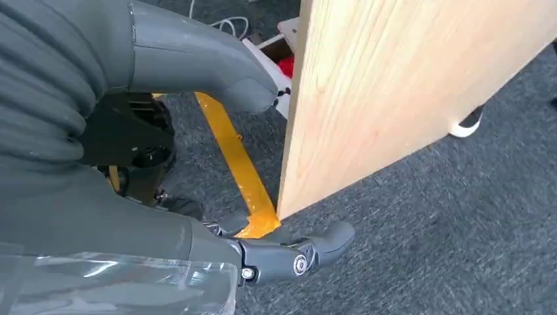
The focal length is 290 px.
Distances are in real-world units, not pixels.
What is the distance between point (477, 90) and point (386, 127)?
0.26m

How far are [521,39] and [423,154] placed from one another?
41.9 centimetres

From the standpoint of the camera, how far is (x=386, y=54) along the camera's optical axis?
297 mm

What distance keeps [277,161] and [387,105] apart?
0.43 m

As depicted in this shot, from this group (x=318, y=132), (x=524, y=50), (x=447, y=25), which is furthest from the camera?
(x=524, y=50)

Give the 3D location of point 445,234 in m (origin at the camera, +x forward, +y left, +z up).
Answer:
(0.735, -0.433, -0.196)

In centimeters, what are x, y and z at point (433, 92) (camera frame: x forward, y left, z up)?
(46.8, -25.6, 11.1)

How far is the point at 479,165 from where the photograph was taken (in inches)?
32.62

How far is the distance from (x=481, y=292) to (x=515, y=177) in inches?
14.31

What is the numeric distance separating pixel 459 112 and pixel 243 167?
565 mm

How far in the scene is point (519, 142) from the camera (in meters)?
0.87

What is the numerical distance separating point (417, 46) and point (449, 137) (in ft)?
2.17

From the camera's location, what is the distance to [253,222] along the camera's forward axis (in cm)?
73.4

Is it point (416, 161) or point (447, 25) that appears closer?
point (447, 25)

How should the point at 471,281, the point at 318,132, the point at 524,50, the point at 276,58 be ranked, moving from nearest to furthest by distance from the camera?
the point at 318,132 → the point at 524,50 → the point at 471,281 → the point at 276,58

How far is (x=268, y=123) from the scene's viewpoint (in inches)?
33.98

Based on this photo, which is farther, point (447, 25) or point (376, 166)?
point (376, 166)

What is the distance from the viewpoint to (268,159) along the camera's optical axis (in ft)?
2.66

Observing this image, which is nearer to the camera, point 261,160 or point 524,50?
point 524,50

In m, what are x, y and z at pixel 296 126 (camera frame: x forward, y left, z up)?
(0.335, -0.021, 0.039)

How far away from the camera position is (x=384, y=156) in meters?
0.69

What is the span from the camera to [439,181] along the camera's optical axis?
31.41 inches

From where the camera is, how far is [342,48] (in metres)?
0.25
